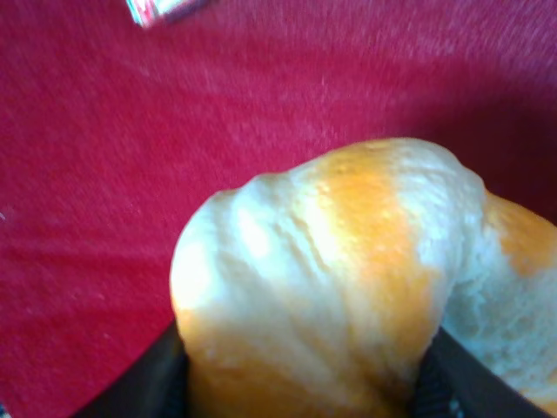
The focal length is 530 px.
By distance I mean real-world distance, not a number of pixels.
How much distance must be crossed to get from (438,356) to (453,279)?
0.01 metres

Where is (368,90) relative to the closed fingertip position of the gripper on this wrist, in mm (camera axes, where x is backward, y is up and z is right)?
(-84, 78, 30)

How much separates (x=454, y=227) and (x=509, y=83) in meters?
0.12

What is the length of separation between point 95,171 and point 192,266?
0.17 metres

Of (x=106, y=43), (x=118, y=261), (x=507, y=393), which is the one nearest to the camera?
(x=507, y=393)

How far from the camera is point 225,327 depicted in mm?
91

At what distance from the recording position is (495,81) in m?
0.20

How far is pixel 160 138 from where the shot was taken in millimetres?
234

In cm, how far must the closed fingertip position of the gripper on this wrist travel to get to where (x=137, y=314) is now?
17.2

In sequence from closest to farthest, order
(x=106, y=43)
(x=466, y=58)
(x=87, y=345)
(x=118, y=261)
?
(x=466, y=58), (x=106, y=43), (x=118, y=261), (x=87, y=345)

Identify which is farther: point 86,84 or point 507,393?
point 86,84

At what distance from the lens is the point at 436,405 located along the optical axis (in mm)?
90

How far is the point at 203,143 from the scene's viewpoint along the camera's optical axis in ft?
0.76

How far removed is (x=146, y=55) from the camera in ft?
0.72

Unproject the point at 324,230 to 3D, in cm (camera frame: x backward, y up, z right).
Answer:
(-9.7, -0.3, 0.8)

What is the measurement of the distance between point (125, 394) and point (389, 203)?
0.185 ft

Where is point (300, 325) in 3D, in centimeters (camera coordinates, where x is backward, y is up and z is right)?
(-9.0, -1.9, 0.3)

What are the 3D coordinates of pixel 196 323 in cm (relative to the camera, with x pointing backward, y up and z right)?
(-9.4, -2.0, -1.5)

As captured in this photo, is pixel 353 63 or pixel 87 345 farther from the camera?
pixel 87 345

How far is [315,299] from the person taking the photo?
0.09 meters

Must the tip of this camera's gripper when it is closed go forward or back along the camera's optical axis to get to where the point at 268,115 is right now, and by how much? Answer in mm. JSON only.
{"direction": "forward", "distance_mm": 96}

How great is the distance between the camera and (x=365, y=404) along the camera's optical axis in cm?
9.0

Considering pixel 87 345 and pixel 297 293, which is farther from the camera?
pixel 87 345

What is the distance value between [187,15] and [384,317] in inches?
6.40

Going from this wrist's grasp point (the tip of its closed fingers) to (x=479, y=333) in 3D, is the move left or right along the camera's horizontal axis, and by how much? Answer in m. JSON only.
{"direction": "right", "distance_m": 0.037}

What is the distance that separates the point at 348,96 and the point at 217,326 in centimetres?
14.1

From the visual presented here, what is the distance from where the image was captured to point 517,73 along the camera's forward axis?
0.19 metres
